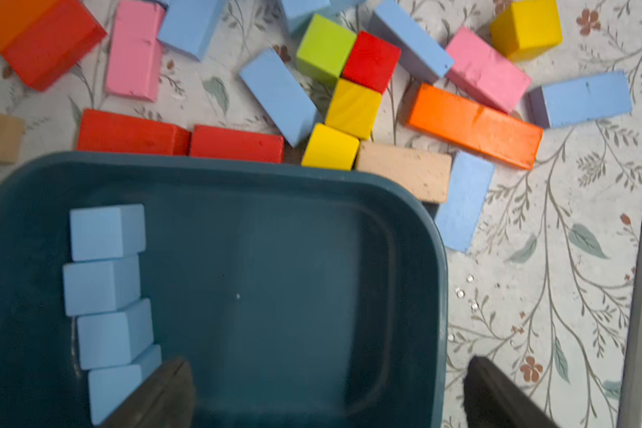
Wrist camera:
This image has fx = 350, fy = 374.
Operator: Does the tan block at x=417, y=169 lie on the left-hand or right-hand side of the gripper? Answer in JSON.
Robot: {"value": "right"}
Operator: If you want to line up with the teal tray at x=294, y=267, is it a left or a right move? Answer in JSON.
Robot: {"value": "left"}
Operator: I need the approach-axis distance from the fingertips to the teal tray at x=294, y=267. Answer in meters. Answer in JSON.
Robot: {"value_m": 0.123}
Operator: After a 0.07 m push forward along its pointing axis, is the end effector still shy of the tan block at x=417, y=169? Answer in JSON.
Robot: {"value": true}
